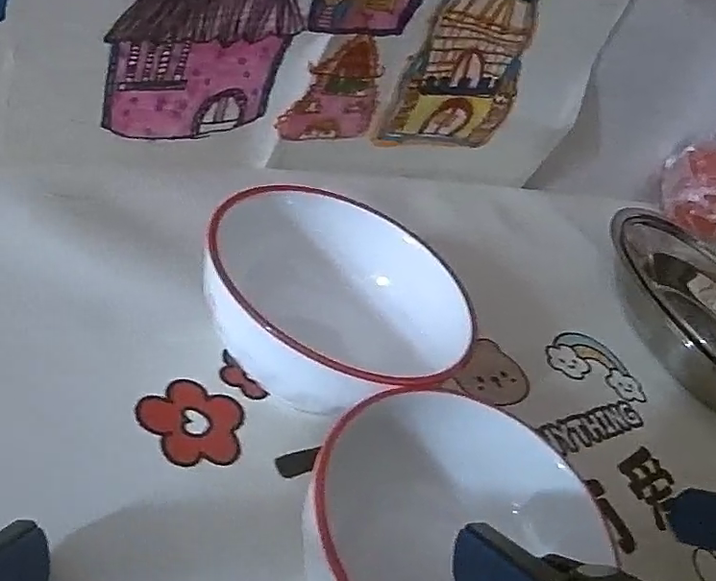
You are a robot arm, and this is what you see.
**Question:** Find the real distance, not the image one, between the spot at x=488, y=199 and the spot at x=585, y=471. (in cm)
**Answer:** 18.8

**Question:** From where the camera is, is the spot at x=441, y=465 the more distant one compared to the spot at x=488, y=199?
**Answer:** no

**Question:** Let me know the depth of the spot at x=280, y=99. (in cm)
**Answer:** 31.0

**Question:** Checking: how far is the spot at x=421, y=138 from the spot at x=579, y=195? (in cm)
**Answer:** 16.3

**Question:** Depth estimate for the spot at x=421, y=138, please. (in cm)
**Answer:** 36.8

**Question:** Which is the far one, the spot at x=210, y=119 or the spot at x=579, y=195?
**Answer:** spot at x=579, y=195

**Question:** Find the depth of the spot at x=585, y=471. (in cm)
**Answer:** 26.2

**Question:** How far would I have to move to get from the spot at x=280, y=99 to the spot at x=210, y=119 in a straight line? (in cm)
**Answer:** 3.3

